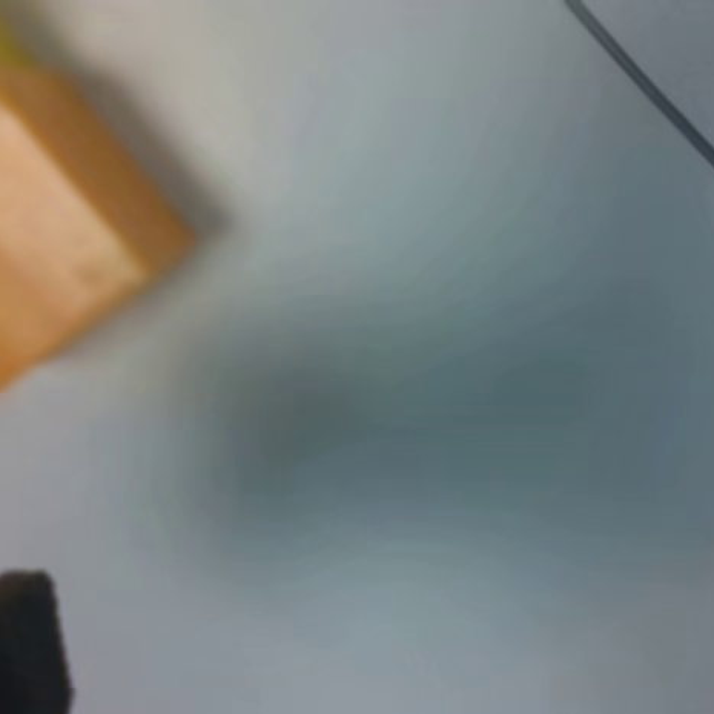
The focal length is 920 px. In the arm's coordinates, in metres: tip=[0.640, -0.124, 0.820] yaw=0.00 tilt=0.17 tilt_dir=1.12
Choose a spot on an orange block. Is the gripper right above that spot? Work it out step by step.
Orange block: at (34, 226)
Going straight down, the gripper lands at: (386, 446)
Offset right in the image ≈ -0.056 m
Offset up in the image ≈ 0.047 m
Image right, in the arm's axes = (cos(yaw), sin(yaw)) = (cos(0.00), sin(0.00)) = (1.000, 0.000)
Image up, in the arm's axes = (-sin(yaw), cos(yaw)) = (0.000, 1.000)
Move = offset right * image right + offset up * image up = -0.056 * (1.000, 0.000) + 0.047 * (0.000, 1.000) = (-0.056, 0.047) m
Target = tip + move = (0.640, -0.124) + (-0.056, 0.047) = (0.584, -0.077) m
Distance to move = sqrt((-0.056)^2 + 0.047^2) = 0.073 m
Lined up (within 0.02 m)? 0.073 >= 0.02, so no
